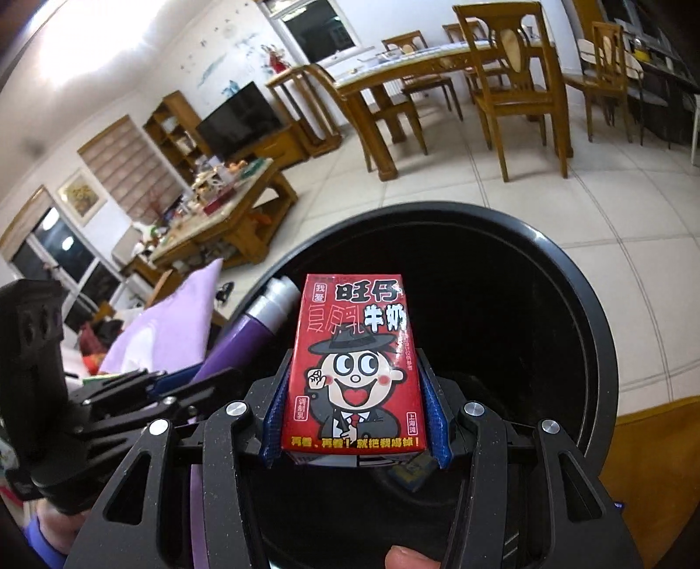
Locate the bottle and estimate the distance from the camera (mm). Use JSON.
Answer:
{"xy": [244, 337], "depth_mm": 191}

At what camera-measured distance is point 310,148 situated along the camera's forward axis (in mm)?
2787

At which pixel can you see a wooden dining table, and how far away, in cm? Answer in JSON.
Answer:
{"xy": [394, 75], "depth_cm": 110.4}

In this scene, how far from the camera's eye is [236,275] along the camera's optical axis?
1.84 m

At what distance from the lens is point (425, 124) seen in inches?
85.26

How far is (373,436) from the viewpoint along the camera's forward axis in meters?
0.08

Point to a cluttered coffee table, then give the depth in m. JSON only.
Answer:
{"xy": [227, 206], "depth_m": 1.581}

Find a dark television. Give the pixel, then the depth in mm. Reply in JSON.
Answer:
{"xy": [238, 121], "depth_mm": 2646}

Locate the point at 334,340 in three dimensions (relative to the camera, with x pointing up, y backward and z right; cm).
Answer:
(-2.0, -11.2, -0.7)

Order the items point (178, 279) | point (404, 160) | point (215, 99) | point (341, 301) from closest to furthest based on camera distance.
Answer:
point (341, 301), point (178, 279), point (404, 160), point (215, 99)

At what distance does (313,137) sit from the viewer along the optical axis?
9.216 ft

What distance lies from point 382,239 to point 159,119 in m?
4.38

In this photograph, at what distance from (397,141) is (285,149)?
55.16 inches

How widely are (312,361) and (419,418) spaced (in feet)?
0.15

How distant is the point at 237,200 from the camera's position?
160.7 cm

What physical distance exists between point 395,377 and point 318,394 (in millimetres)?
29

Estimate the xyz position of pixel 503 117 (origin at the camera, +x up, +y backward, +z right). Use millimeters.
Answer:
(1512, -1701, 1314)

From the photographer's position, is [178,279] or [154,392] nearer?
[154,392]

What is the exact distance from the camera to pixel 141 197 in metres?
2.82

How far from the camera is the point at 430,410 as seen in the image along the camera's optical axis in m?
0.09

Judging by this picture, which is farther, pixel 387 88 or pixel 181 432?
pixel 387 88
